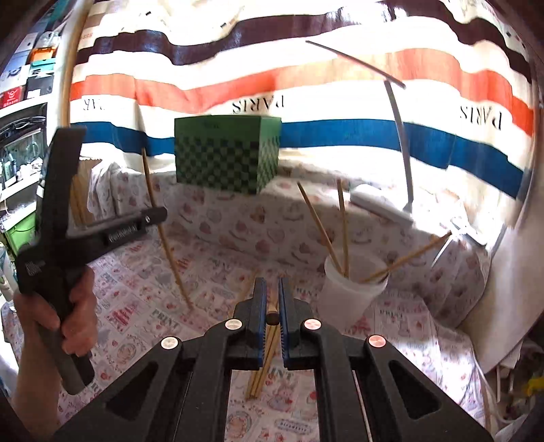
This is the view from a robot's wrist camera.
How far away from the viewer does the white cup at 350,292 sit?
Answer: ~24.8 centimeters
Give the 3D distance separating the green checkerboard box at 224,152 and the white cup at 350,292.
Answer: ~28.7 centimeters
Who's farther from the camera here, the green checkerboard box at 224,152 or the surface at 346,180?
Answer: the surface at 346,180
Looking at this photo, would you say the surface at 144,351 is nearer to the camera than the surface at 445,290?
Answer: yes
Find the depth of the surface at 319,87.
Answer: ~35.5 centimeters
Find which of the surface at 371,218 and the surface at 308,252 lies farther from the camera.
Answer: the surface at 308,252
